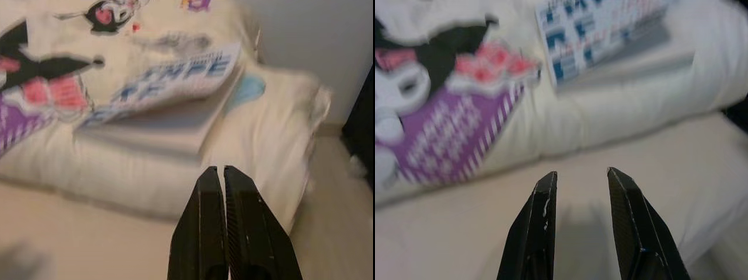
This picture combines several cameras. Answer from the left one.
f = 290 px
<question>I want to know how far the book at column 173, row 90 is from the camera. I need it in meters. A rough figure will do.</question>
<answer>0.34 meters.</answer>
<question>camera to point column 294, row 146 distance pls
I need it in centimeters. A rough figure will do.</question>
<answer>28 centimeters.</answer>
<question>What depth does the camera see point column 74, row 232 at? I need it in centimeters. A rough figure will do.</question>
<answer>31 centimeters.</answer>
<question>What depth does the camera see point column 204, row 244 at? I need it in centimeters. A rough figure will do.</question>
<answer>7 centimeters.</answer>
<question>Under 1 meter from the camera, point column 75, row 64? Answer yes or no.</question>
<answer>Yes.</answer>
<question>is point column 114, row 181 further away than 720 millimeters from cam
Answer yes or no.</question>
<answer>No.</answer>
